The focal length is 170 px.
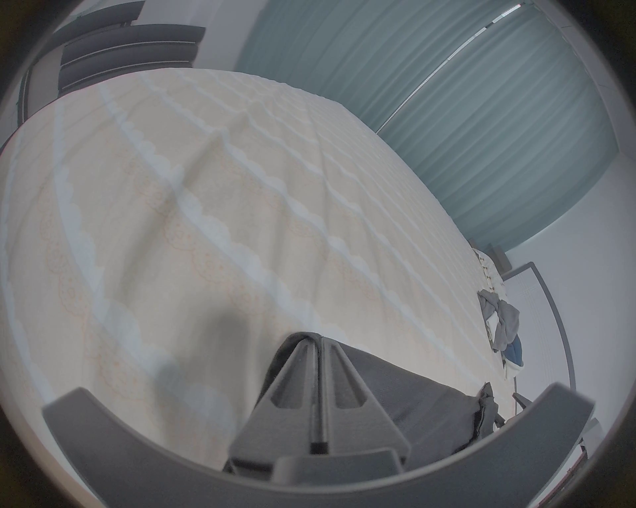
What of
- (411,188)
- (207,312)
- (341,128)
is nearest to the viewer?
(207,312)

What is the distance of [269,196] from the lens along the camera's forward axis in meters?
0.14

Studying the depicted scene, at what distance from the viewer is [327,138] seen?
0.31 metres

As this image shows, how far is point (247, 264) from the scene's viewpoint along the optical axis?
106 mm

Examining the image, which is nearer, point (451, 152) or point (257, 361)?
point (257, 361)

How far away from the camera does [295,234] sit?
0.466 feet

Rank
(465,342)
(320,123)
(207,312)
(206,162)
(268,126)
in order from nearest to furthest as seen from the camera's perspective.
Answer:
(207,312), (206,162), (268,126), (465,342), (320,123)

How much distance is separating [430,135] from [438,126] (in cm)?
9.3

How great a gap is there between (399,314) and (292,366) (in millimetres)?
147

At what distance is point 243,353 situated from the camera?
3.17 inches

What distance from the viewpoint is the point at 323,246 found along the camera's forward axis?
0.15m

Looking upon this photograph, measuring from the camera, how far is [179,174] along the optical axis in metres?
0.10

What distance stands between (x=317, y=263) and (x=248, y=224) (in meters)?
0.06

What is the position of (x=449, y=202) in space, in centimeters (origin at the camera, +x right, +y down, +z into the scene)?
(118.9, -46.6, 127.2)

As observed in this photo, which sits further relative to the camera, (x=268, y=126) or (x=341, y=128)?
(x=341, y=128)

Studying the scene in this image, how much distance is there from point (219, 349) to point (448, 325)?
316 mm

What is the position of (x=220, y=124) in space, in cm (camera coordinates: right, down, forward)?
(-11.5, -15.4, 15.7)

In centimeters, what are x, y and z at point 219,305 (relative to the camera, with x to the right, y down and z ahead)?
(-5.4, 2.9, 8.6)

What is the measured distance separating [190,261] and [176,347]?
0.157 feet

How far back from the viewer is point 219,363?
0.07m

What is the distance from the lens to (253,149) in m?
0.17

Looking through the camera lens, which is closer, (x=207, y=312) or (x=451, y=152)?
(x=207, y=312)
